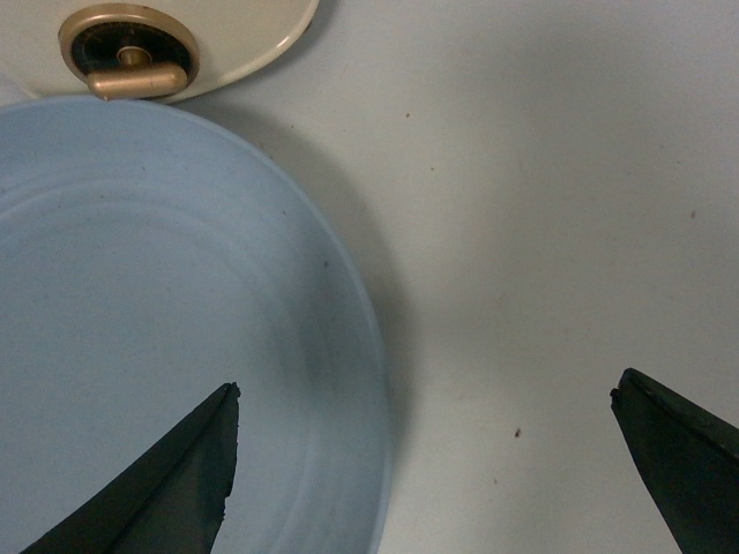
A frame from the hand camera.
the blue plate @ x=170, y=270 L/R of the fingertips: left
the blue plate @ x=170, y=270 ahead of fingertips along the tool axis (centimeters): 7.6
